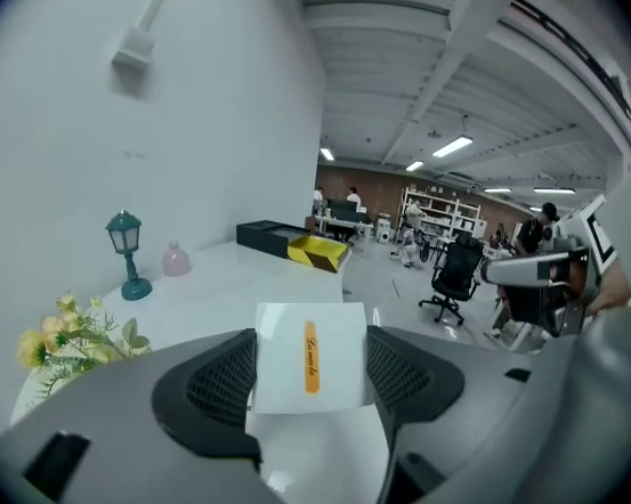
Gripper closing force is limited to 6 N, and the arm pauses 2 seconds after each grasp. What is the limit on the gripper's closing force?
6 N
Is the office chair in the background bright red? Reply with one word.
No
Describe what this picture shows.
A gripper holds a white item with an orange label near a white table with a green lantern, a pink bottle-like object, flowers and a black and yellow box, with a busy workspace in the background.
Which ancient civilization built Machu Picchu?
The Inca civilization built Machu Picchu in the 15th century.
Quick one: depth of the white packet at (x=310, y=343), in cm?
~8.7 cm
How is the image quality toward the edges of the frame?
Distorted, with dark corners
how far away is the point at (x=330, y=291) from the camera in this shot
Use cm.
~45.9 cm
